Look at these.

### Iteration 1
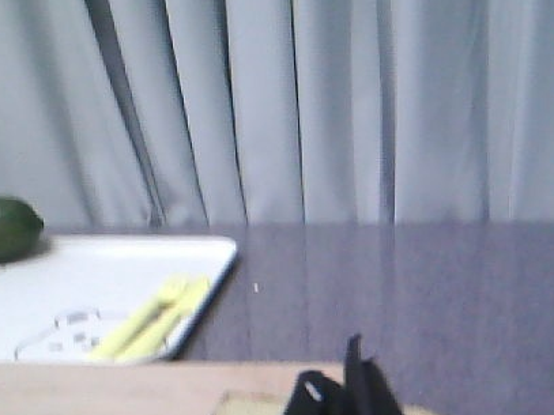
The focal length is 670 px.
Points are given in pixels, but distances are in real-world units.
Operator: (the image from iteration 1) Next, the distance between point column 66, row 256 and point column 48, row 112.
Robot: 19.0 centimetres.
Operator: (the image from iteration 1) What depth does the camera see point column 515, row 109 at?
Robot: 71.8 centimetres.

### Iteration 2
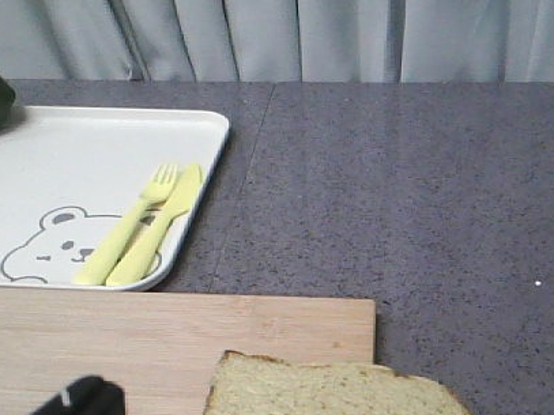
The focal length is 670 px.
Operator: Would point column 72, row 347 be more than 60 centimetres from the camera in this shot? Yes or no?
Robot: No.
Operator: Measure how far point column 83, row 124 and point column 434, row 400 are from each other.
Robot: 47.5 centimetres.
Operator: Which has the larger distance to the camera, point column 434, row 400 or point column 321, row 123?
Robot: Point column 321, row 123.
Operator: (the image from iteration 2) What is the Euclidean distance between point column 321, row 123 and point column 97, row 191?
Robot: 22.2 centimetres.
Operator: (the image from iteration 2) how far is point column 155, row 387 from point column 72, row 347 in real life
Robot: 6.3 centimetres.
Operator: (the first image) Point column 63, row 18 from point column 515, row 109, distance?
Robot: 50.8 centimetres.
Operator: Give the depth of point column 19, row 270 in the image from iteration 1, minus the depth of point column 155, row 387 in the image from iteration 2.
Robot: 31.6 centimetres.
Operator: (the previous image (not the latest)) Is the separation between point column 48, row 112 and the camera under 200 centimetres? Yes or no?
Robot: Yes.
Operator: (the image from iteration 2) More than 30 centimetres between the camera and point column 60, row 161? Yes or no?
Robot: Yes.
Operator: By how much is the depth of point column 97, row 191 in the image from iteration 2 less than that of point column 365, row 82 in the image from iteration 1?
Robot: 16.1 centimetres.
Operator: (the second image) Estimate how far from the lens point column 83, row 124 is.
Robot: 68.2 centimetres.
